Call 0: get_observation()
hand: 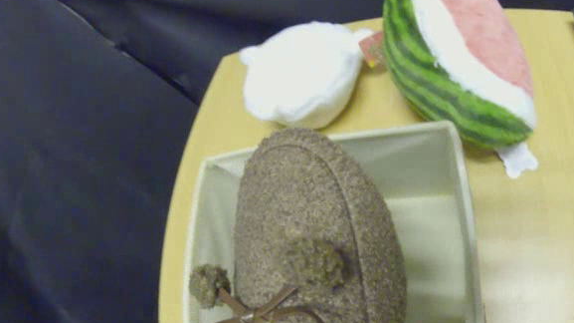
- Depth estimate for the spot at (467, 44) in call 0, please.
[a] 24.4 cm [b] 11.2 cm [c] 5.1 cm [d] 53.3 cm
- a
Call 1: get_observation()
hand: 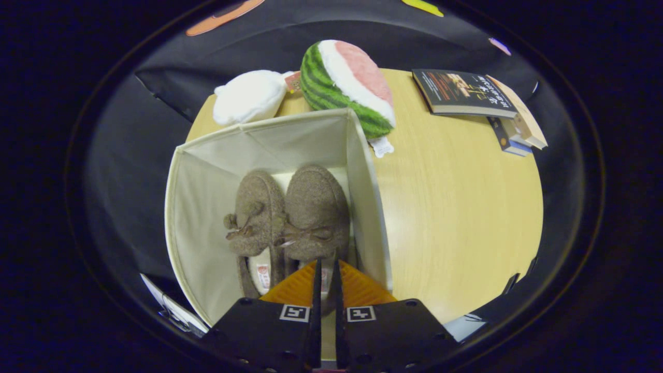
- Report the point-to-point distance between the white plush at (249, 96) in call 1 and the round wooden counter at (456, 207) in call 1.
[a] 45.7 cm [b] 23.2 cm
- a
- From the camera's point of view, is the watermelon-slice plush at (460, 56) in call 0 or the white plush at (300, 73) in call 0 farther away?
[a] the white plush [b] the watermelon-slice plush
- a
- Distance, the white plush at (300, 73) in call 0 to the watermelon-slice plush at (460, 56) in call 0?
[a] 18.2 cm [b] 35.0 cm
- a
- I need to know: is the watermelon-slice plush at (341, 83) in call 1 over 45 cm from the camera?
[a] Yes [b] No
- b
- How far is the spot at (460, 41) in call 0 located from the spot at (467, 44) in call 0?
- 0.7 cm
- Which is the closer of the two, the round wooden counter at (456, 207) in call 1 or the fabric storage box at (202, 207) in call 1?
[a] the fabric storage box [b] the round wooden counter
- a
